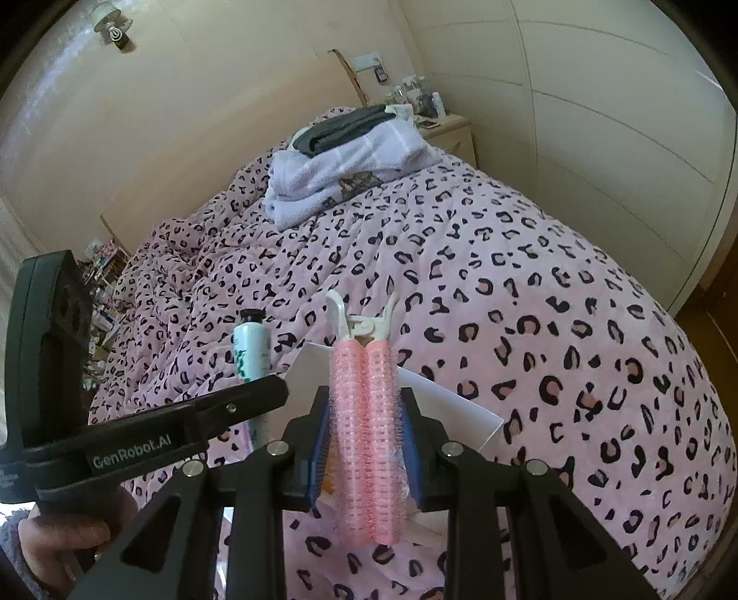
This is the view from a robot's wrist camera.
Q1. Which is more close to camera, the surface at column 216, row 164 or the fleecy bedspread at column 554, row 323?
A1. the fleecy bedspread at column 554, row 323

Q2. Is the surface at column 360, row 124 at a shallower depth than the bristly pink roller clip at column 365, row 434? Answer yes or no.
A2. no

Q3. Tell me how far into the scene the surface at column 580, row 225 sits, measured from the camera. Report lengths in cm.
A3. 86.9 cm

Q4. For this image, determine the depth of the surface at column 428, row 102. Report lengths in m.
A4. 1.179 m

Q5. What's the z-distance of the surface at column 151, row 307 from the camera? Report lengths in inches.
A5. 29.9 in

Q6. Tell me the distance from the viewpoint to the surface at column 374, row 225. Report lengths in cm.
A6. 63.4 cm

